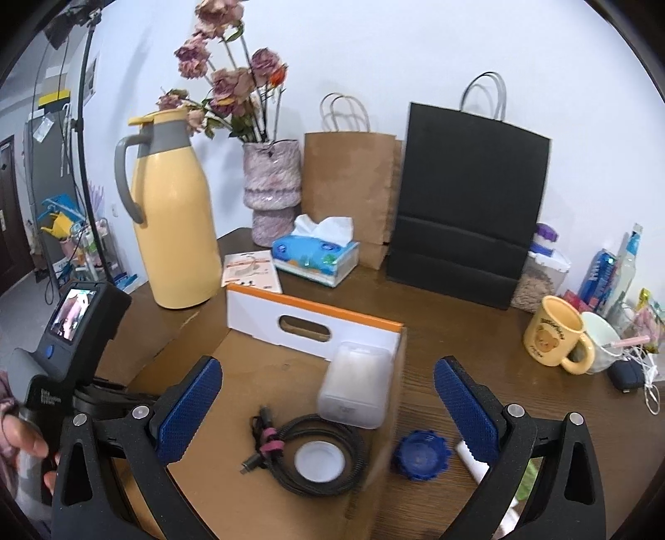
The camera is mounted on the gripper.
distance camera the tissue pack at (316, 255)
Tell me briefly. The z-distance from the camera to the tissue pack at (316, 255) is 17.0 in.
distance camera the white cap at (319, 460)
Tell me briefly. The z-distance from the camera to the white cap at (319, 460) is 7.3 in.
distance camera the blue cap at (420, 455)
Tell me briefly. The z-distance from the camera to the blue cap at (420, 455) is 7.5 in.
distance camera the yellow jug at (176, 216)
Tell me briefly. The z-distance from the camera to the yellow jug at (176, 216) is 12.0 in.
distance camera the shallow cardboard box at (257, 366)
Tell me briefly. The z-distance from the camera to the shallow cardboard box at (257, 366) is 11.4 in.
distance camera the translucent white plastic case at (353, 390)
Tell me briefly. The z-distance from the camera to the translucent white plastic case at (353, 390) is 8.7 in.
